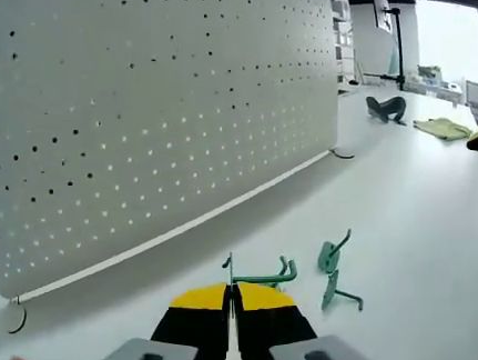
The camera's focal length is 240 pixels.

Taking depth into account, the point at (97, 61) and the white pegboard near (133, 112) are 72 mm apart.
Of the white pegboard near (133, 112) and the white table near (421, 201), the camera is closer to the white pegboard.
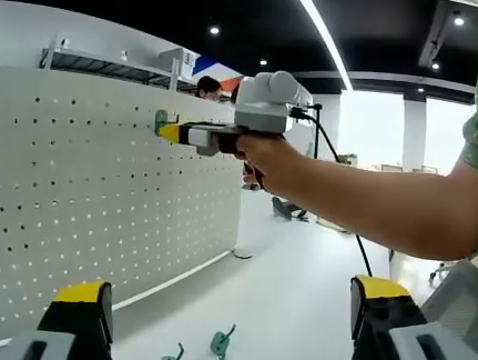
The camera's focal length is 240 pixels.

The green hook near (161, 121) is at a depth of 363 mm.
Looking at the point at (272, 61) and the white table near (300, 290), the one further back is the point at (272, 61).
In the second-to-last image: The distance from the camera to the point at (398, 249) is 241 mm.
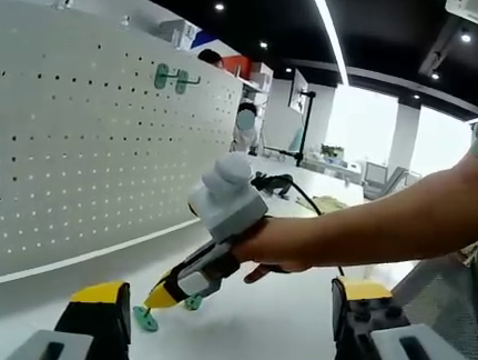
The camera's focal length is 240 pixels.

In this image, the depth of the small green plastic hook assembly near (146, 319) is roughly 244 mm.
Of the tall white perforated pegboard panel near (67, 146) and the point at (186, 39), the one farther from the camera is the point at (186, 39).
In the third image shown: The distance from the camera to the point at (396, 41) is 2648 mm.
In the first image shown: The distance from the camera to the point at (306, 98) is 410 mm.
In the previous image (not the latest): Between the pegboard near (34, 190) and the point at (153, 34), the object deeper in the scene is the point at (153, 34).
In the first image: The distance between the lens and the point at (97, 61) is 188 mm.
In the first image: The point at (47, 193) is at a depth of 194 mm.
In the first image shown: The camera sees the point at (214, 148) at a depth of 319 mm.
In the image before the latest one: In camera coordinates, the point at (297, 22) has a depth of 2885 mm.
